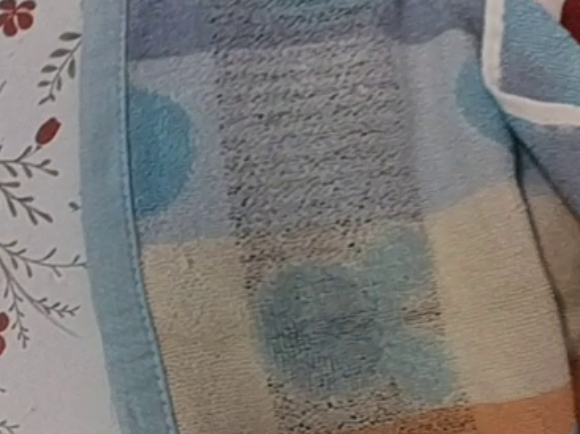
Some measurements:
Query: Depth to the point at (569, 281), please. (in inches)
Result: 6.2
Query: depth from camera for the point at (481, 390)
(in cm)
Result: 14.8
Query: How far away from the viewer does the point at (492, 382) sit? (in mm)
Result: 146
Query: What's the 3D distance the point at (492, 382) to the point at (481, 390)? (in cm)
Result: 0.4
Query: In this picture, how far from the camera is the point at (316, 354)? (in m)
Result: 0.151
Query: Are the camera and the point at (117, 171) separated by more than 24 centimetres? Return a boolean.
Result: false
